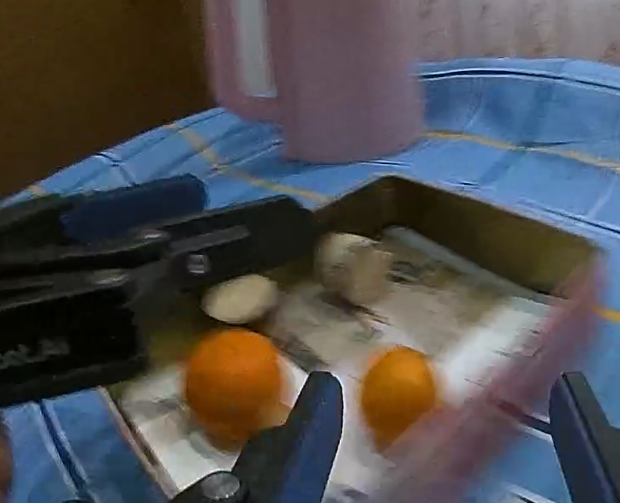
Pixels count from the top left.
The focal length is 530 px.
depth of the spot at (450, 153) roughly 42.5 centimetres
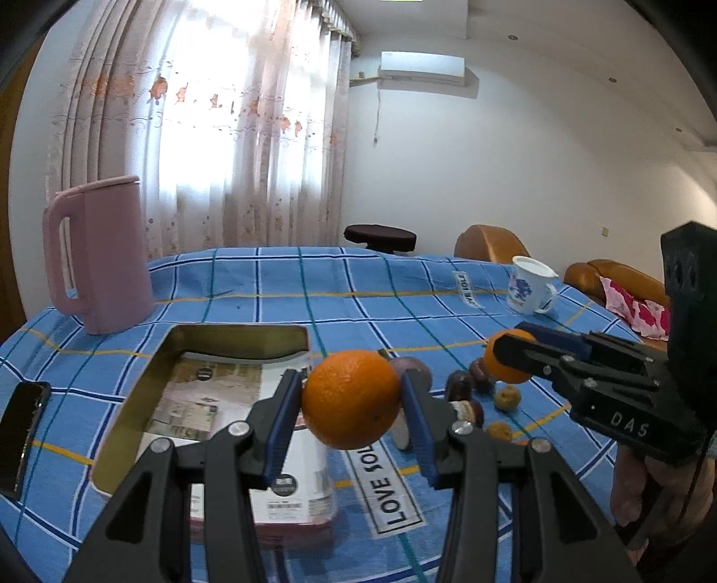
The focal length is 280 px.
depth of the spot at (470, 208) roughly 229.5 centimetres
